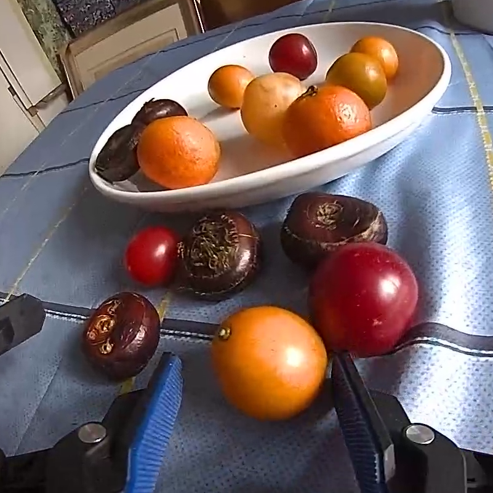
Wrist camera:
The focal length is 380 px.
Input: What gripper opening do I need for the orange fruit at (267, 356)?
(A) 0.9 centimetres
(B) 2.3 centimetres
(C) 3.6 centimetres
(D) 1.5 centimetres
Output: C
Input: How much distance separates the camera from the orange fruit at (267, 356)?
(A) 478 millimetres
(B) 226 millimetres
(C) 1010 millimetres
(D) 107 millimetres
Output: D
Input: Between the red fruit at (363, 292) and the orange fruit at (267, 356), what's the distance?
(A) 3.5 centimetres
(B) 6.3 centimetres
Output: A
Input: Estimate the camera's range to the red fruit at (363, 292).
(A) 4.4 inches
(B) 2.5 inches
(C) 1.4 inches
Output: A
